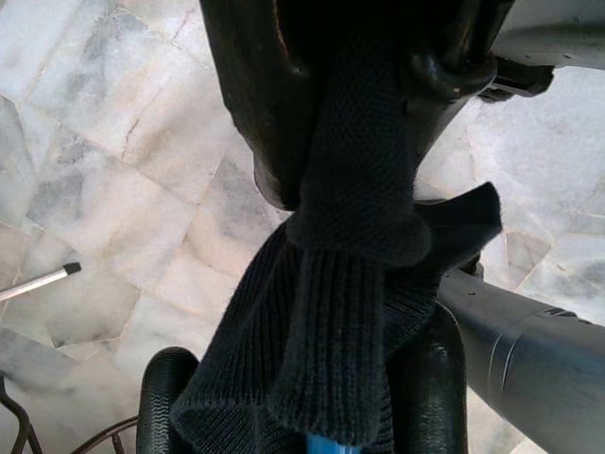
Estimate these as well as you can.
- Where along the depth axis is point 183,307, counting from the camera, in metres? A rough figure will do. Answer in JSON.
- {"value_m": 0.90}
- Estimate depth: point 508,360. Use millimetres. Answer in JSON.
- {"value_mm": 250}
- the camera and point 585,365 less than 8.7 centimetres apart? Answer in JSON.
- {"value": false}
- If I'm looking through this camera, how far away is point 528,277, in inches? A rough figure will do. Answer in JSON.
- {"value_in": 30}
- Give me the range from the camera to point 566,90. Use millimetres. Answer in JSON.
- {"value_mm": 661}
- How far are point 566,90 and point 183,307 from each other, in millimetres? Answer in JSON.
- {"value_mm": 891}
